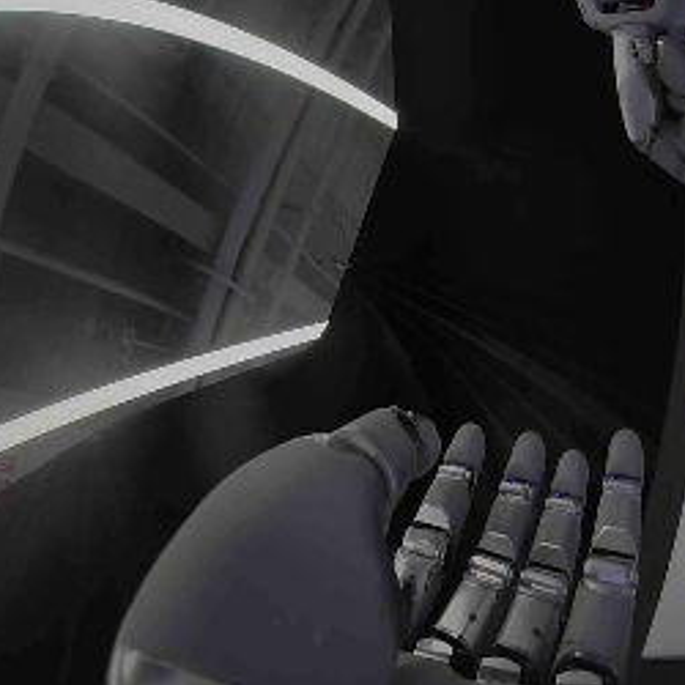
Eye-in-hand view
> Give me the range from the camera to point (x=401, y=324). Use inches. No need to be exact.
51
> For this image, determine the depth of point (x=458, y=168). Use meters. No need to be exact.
1.33
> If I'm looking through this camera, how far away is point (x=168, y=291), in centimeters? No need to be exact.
225
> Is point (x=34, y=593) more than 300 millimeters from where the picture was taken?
Yes
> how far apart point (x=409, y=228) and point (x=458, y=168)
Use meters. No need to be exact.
0.27
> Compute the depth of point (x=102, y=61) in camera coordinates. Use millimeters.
1524
